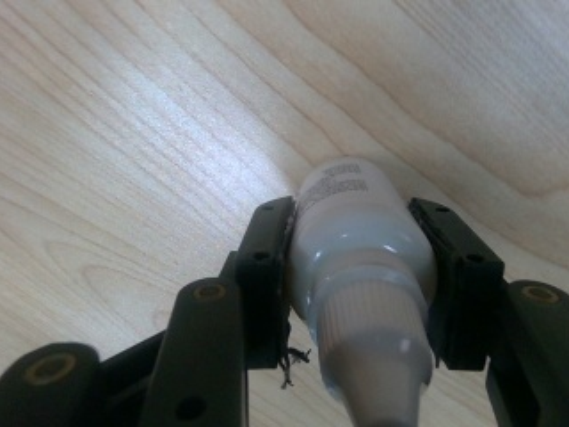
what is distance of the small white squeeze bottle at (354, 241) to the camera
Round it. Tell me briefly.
The depth is 3 inches.
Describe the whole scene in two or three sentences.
A white plastic bottle with a ribbed, tapering cap sits between the two black jaws of a gripper. Behind it is a pale surface with a wood-grain pattern, and light reflects off part of it.
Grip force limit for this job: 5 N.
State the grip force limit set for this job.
5 N
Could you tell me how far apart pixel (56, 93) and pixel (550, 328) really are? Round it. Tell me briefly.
Approximately 6 inches.
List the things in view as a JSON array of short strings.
["white plastic bottle with a ribbed cap", "black gripper jaws", "light wood-grain surface"]
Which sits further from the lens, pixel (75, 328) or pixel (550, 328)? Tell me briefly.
Farther: pixel (75, 328)
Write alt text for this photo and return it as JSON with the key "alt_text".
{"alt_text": "White plastic bottle with a tapered cap between black gripper jaws, above a light wood-grain surface"}
